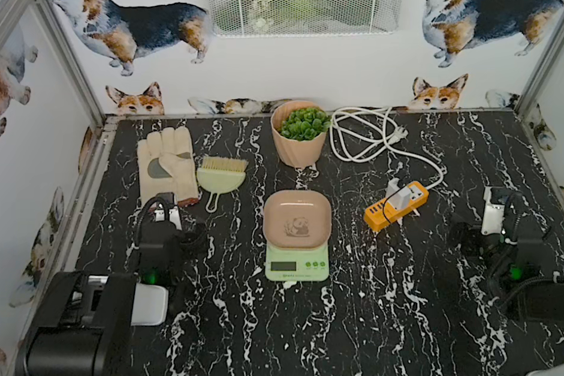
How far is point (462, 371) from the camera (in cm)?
81.9
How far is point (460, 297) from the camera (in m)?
0.912
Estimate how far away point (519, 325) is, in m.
0.873
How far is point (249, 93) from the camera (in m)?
1.240
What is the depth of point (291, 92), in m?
1.237
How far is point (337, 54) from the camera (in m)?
1.143
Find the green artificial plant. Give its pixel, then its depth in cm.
(301, 125), 102.7 cm
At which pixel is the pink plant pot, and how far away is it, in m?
(304, 155), 1.080 m
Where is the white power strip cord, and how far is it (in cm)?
(356, 133), 115.0 cm
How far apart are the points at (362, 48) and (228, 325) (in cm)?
71.8
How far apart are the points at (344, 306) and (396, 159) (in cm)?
41.5
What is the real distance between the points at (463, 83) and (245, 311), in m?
0.825
